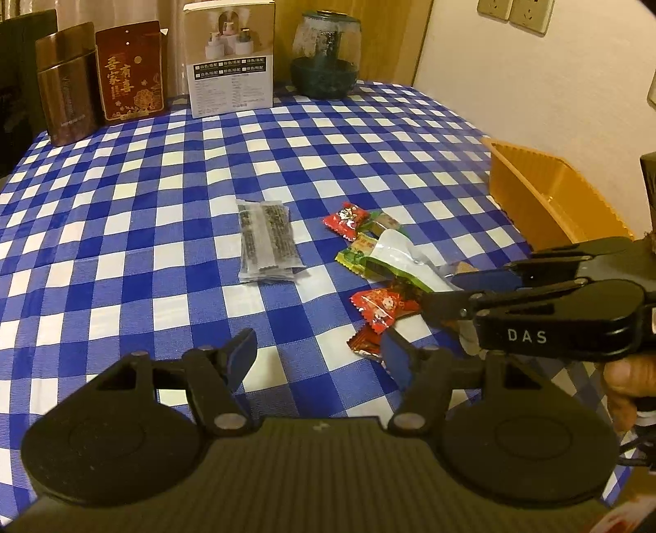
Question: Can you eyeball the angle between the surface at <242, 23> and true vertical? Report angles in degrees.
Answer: ~1°

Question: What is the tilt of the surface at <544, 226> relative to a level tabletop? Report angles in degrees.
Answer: ~67°

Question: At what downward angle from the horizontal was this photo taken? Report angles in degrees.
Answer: ~49°

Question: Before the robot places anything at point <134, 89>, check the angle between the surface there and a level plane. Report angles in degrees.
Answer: ~89°

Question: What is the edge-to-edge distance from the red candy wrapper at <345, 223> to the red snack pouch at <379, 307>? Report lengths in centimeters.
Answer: ~6.1 centimetres

